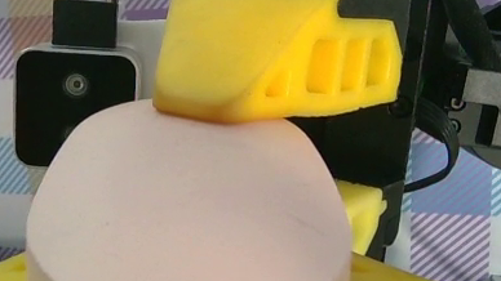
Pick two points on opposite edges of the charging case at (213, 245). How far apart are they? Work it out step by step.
Actual size: about 3.8 cm
Edges: (27, 245), (350, 245)
Apparent size = 350 - 27 = 323 px
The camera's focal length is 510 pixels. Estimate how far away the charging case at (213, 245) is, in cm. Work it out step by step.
Distance from the camera = focal length * actual size / apparent size = 510 * 3.8 / 323 = 6.0 cm
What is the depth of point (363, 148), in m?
0.143
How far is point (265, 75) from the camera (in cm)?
8.1
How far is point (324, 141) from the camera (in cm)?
14.8
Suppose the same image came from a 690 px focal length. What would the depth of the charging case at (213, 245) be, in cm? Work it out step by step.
Distance from the camera = focal length * actual size / apparent size = 690 * 3.8 / 323 = 8.1 cm
